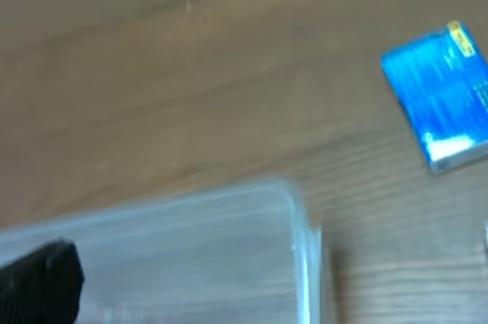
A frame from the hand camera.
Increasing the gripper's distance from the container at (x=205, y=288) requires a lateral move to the right.
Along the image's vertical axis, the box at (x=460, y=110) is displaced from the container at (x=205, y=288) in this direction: up.
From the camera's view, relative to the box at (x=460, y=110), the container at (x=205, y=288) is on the left.
